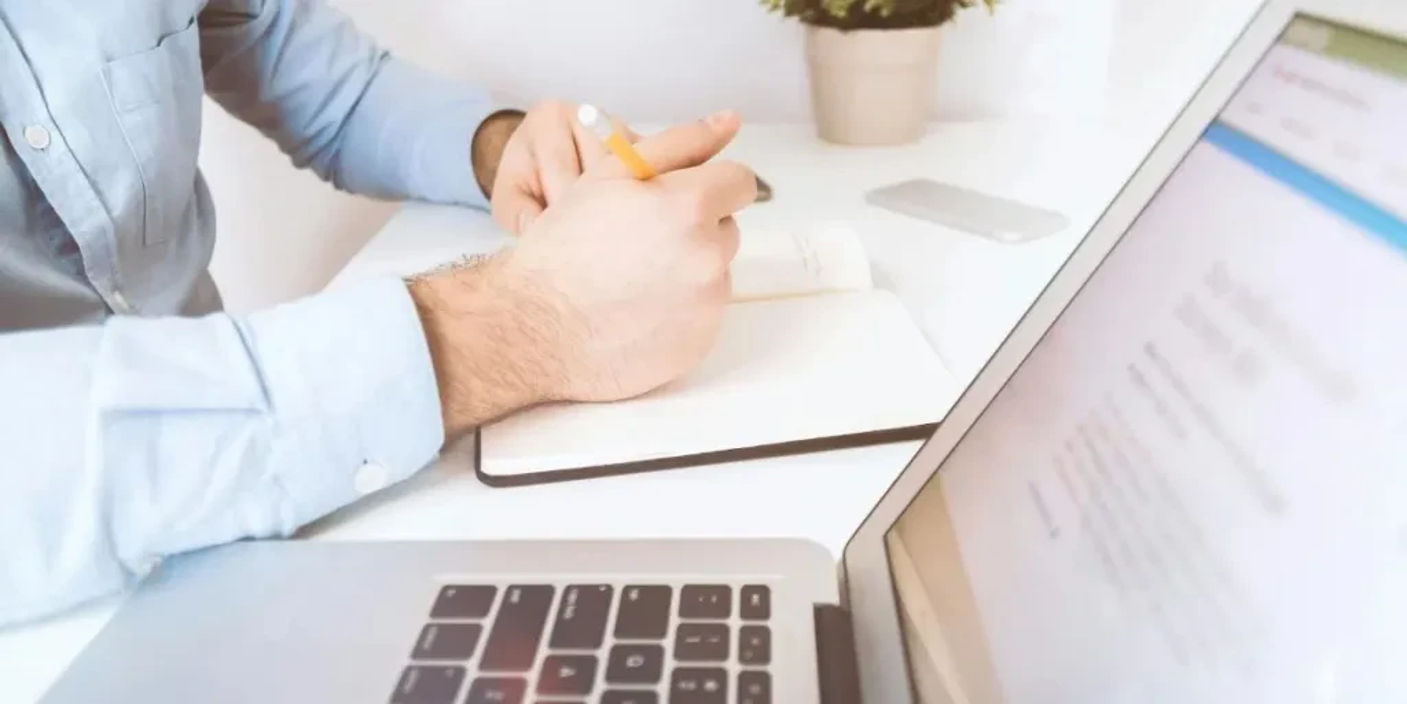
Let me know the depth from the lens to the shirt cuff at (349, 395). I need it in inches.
approx. 21.6 inches
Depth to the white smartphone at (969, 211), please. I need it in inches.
approx. 33.9 inches
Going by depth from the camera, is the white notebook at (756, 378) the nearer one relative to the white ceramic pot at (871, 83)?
yep
